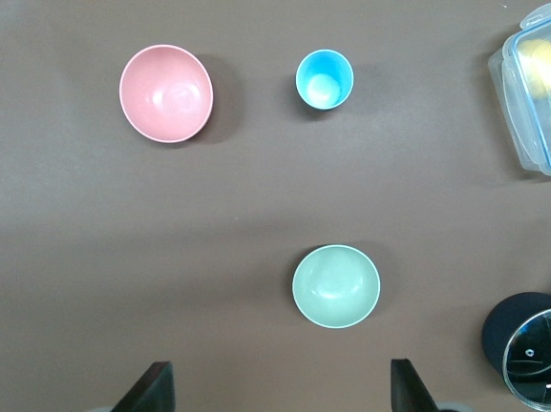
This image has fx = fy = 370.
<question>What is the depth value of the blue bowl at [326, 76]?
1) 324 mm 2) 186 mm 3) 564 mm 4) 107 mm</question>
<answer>3) 564 mm</answer>
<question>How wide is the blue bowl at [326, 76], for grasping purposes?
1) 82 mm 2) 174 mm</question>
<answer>1) 82 mm</answer>
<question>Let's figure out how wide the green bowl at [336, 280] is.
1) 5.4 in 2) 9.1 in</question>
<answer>1) 5.4 in</answer>
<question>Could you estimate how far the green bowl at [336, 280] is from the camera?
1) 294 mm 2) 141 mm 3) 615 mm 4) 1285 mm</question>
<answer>3) 615 mm</answer>
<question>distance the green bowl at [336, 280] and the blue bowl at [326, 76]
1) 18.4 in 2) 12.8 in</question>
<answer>2) 12.8 in</answer>
